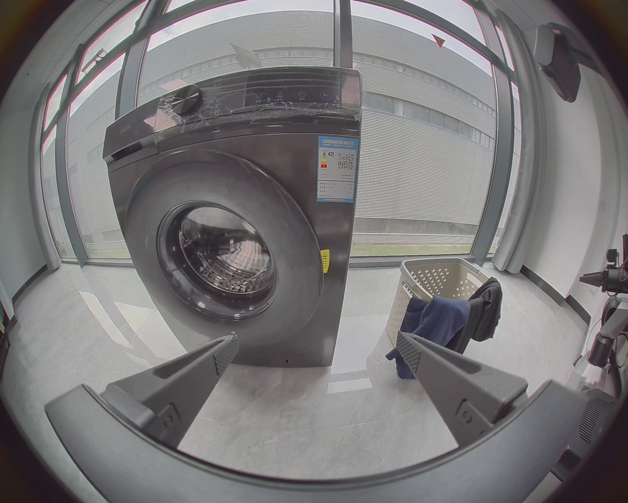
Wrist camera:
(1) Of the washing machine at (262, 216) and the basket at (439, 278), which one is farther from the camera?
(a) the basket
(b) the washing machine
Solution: a
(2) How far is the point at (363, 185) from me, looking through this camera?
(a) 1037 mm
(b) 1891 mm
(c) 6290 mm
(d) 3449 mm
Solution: a
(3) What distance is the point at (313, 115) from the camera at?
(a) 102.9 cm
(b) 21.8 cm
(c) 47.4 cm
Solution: b
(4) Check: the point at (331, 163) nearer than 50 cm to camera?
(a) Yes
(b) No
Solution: a
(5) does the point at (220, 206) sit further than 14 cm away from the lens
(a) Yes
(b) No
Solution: a
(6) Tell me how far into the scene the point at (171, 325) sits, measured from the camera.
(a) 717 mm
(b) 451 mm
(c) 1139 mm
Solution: b
